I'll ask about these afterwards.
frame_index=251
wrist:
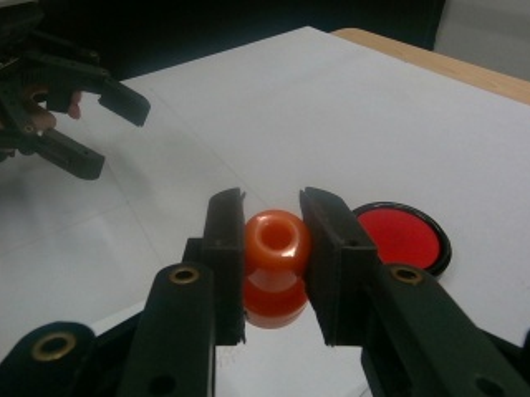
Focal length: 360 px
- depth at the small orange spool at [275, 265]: 9.0 centimetres
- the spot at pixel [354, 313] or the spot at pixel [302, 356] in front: the spot at pixel [354, 313]
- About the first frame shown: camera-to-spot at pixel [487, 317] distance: 21.2 centimetres
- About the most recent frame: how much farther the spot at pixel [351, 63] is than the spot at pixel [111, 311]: 25.7 centimetres
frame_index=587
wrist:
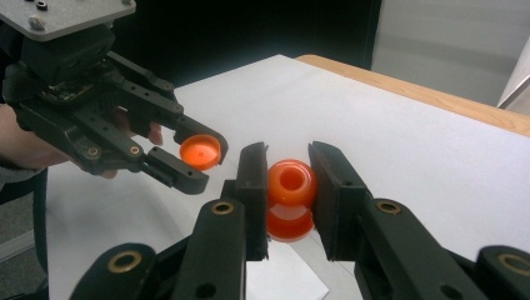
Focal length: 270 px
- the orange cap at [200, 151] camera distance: 18.0 centimetres
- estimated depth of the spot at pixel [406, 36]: 149.6 centimetres
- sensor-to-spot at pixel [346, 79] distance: 50.2 centimetres
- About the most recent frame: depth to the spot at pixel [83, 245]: 25.5 centimetres
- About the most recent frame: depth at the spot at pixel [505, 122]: 38.6 centimetres
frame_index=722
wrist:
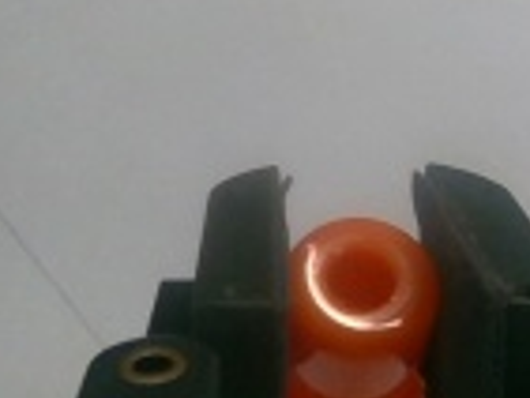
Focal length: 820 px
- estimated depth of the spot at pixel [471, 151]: 26.7 centimetres
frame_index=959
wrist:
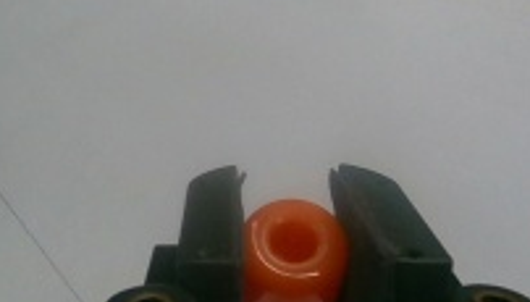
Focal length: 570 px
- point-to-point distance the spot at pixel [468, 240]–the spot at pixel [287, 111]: 10.1 centimetres
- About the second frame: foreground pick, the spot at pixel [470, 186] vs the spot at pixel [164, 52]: the spot at pixel [470, 186]
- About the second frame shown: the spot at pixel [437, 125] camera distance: 36.4 centimetres
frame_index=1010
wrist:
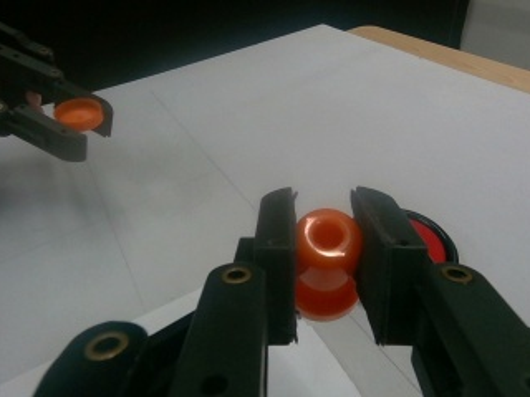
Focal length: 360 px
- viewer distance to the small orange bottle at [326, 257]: 8.8 centimetres
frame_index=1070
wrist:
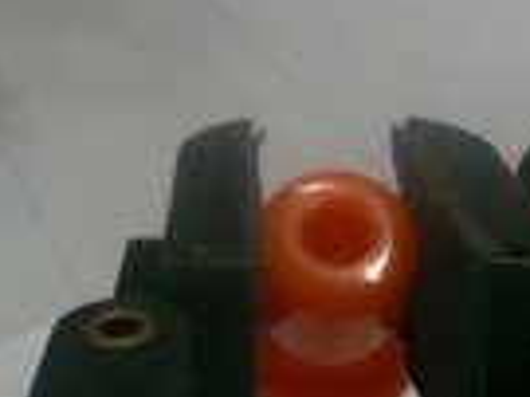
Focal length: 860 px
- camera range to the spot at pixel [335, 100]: 27.1 centimetres
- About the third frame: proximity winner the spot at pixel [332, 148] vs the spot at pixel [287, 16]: the spot at pixel [332, 148]
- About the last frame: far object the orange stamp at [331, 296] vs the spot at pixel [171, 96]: the spot at pixel [171, 96]
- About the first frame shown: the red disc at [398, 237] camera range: 24.2 centimetres
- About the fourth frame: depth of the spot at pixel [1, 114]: 28.1 centimetres
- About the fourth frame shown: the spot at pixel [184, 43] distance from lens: 31.9 centimetres
